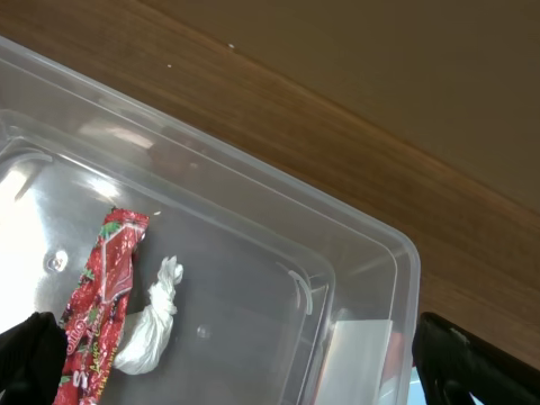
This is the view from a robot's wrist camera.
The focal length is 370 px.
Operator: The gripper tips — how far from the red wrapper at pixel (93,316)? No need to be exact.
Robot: Looks like 18 cm.
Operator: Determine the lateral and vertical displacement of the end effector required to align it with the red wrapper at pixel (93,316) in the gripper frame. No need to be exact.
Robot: Shift 10 cm to the left and 10 cm down.
